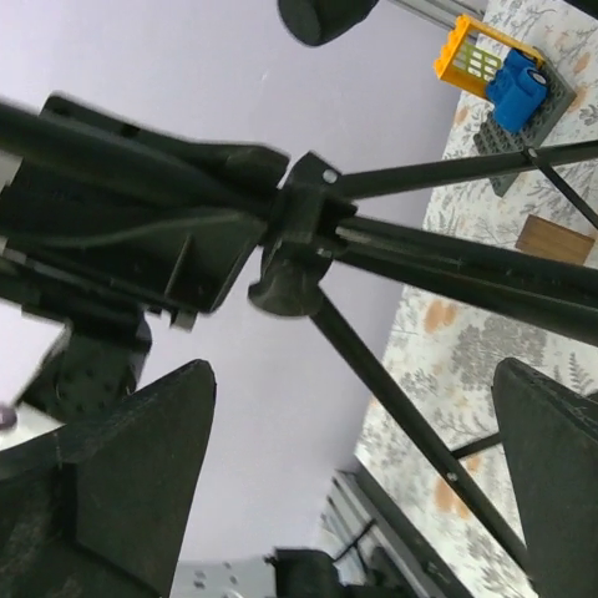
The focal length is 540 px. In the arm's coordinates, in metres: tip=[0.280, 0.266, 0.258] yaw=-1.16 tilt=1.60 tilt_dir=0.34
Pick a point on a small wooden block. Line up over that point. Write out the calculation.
Small wooden block: at (551, 242)
Going straight down, the gripper lands: right of the picture
Error right in the picture ≈ -0.083 m
Error up in the picture ≈ 0.249 m
Picture right, in the arm's axes = (cos(yaw), sin(yaw)) = (cos(-1.16), sin(-1.16)) = (0.399, -0.917)
Picture up, in the arm's axes = (-sin(yaw), cos(yaw)) = (0.917, 0.399)
Move = error right * picture right + error up * picture up = -0.083 * (0.399, -0.917) + 0.249 * (0.917, 0.399) = (0.195, 0.175) m
New position = tip + move = (0.280, 0.266) + (0.195, 0.175) = (0.475, 0.441) m
Distance to move = sqrt(0.195^2 + 0.175^2) = 0.262 m
Lined up before the move (within 0.02 m)? 0.262 >= 0.02, so no
